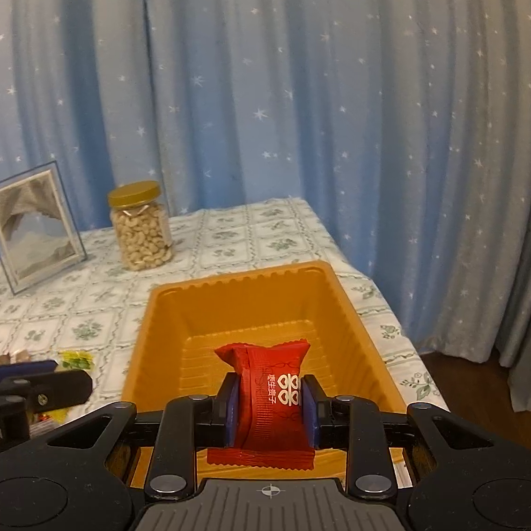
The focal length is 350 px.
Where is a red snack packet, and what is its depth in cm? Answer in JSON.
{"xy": [269, 438], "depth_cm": 12.2}
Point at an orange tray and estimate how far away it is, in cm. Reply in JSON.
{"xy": [267, 307], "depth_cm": 41.7}
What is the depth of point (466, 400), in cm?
114.3
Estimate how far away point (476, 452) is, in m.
0.061
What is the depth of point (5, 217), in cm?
50.9
